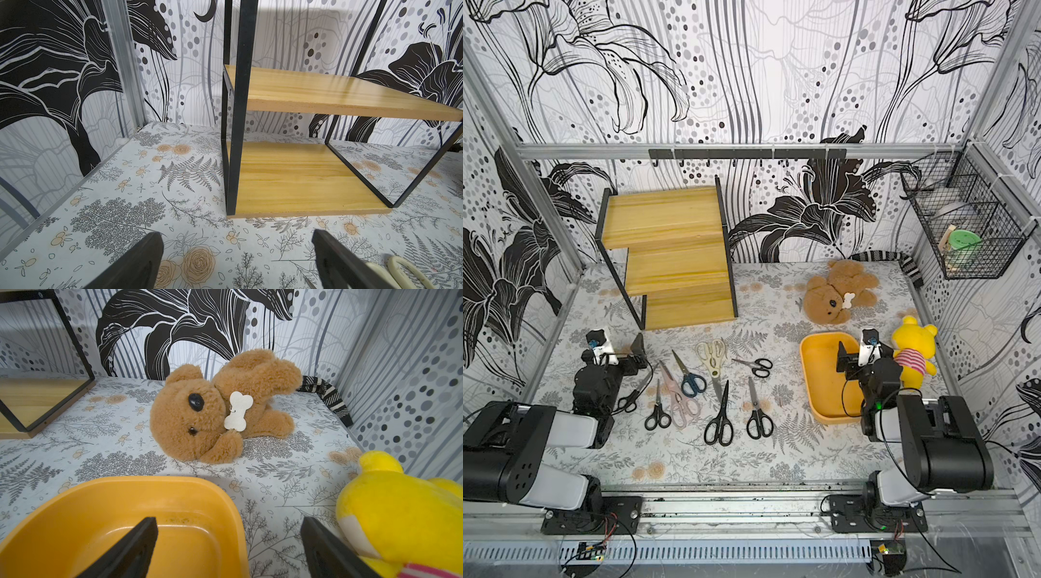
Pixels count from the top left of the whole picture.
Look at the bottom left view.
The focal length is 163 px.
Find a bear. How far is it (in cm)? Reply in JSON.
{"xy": [185, 429], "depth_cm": 20.2}
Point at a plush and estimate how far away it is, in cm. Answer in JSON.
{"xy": [401, 513], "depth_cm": 13.3}
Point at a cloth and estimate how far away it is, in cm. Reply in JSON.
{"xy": [325, 394], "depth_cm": 43.5}
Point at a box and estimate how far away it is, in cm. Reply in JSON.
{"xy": [100, 509], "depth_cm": 15.4}
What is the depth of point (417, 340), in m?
0.284
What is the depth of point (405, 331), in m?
0.304
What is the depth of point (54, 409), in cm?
30.2
